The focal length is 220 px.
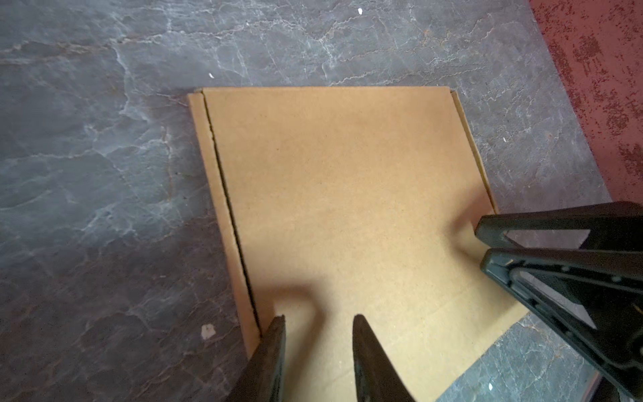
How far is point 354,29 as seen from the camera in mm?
220

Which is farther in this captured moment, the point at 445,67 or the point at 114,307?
the point at 445,67

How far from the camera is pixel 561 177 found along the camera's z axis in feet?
1.11

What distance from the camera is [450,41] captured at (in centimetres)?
29.0

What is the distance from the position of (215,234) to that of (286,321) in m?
0.06

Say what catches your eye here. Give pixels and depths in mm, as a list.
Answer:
- grey marbled tabletop (86, 174): 115 mm
- paper box (347, 181): 131 mm

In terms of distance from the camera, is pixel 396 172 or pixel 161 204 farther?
pixel 396 172

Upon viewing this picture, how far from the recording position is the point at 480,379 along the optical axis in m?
0.19

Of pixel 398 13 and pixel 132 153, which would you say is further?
pixel 398 13

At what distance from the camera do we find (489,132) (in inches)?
11.10

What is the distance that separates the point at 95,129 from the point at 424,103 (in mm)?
211

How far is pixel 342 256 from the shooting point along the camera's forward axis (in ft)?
0.39

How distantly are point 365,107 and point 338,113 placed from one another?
2.3 centimetres

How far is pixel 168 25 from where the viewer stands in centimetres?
14.8

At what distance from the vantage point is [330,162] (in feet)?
0.42

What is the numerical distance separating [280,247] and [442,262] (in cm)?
10.8

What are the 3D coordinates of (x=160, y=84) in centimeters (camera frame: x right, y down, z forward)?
(-9.7, -6.6, 13.8)

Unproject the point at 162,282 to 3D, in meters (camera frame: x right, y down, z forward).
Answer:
(-0.082, 0.040, 0.118)
